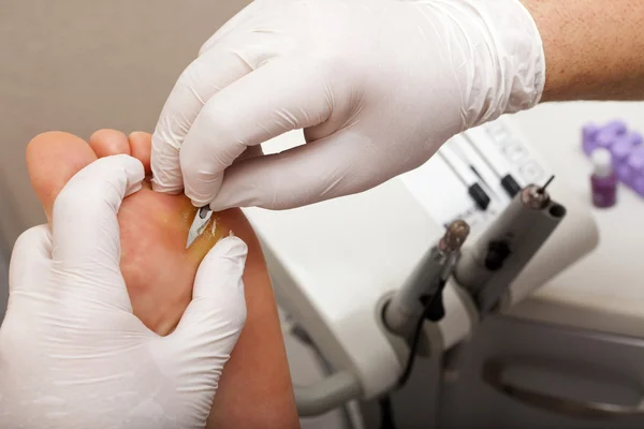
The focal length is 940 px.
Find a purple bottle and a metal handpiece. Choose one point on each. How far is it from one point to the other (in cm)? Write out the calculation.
Purple bottle: pixel (603, 179), depth ≈ 88.2 cm
Metal handpiece: pixel (508, 246), depth ≈ 76.3 cm
Offset in the image plane ≈ 12.8 cm
Depth offset = 88.2 - 76.3 = 11.9 cm
Straight-line distance = sqrt(offset in the image plane^2 + depth offset^2) = sqrt(12.8^2 + 11.9^2) = 17.5 cm
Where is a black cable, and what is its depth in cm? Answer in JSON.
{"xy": [419, 336], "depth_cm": 79.1}
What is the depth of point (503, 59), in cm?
67.9
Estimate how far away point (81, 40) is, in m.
0.84
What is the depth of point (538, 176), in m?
0.86
